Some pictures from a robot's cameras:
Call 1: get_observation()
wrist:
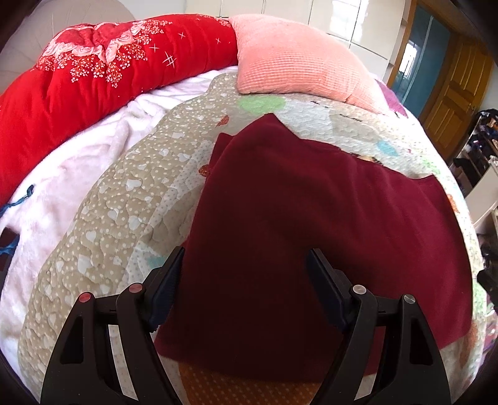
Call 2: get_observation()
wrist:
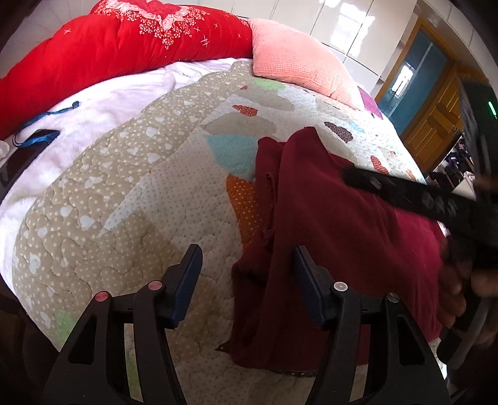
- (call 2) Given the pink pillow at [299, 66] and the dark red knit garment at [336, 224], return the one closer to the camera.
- The dark red knit garment
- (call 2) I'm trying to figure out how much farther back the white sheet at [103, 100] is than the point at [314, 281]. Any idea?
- 0.151 m
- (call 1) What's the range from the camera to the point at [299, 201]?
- 0.149 m
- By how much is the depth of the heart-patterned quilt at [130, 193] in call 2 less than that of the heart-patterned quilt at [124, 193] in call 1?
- 0.024 m
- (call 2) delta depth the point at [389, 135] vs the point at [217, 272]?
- 0.396 m
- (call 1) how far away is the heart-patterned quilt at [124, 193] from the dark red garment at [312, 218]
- 0.179 m
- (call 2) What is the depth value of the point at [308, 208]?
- 0.144 m
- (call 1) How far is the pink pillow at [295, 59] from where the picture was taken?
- 0.288 m
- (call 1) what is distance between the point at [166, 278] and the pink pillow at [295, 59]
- 0.404 m
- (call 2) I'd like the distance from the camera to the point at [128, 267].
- 0.114 m
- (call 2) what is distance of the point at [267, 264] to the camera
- 0.125 m
